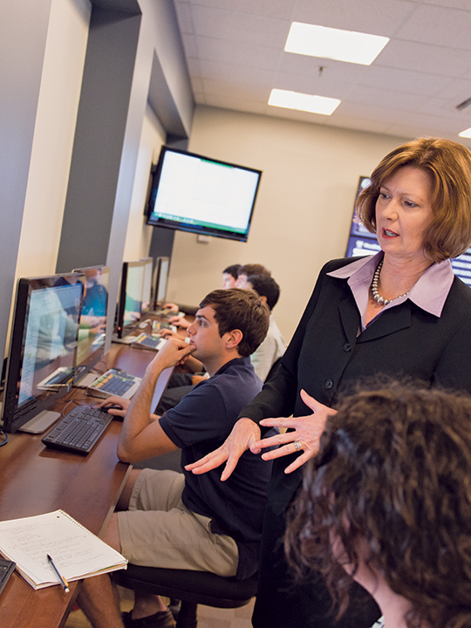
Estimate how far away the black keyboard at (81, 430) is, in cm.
184.6
